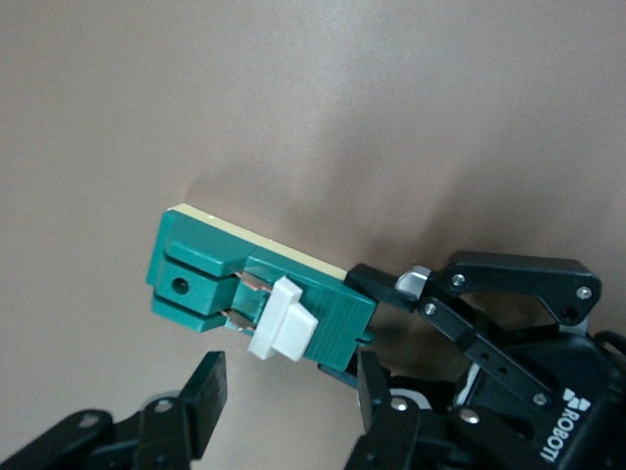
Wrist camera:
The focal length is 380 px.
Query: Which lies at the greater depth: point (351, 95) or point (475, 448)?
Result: point (351, 95)
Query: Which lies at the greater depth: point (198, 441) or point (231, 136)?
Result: point (231, 136)
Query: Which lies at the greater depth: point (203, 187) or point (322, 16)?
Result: point (203, 187)
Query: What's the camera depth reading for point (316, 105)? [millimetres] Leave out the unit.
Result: 189
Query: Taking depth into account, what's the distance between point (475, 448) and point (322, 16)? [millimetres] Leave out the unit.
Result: 183
